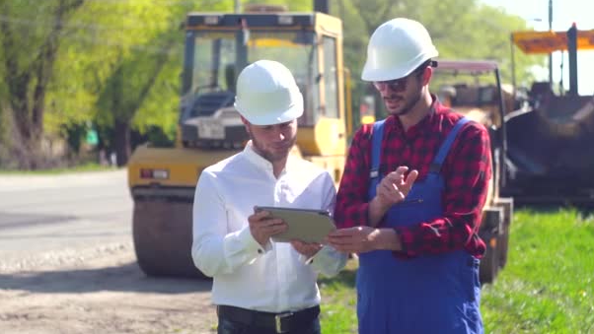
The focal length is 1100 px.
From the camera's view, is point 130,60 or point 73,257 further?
point 130,60

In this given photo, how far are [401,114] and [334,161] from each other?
7.81 metres

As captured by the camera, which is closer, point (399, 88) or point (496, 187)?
point (399, 88)

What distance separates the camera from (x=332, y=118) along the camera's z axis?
38.8 ft

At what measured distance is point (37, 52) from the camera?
40654 mm

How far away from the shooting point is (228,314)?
4.00m

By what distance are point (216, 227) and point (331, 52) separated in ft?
26.7

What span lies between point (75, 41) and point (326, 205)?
39.0 metres

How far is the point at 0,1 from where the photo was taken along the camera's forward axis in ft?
130

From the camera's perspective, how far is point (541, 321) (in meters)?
7.81

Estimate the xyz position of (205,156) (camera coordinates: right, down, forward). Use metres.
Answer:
(-0.92, -0.11, 11.07)

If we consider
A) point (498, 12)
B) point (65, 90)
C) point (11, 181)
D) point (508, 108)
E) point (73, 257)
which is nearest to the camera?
point (73, 257)

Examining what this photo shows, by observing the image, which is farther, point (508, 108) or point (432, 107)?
point (508, 108)

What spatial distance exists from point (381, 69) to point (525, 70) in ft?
180

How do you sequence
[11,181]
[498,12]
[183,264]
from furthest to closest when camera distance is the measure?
[498,12] > [11,181] > [183,264]

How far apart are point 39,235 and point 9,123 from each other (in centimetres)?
2565

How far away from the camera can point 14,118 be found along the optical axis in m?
40.2

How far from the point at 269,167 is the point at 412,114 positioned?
568mm

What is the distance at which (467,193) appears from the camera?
371 centimetres

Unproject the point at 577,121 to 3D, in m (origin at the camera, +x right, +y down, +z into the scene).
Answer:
(4.08, -0.66, 16.02)

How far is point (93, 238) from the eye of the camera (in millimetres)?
15125

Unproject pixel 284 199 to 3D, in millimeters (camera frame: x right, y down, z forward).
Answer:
(-45, 119, 4031)

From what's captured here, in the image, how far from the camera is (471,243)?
3795 mm
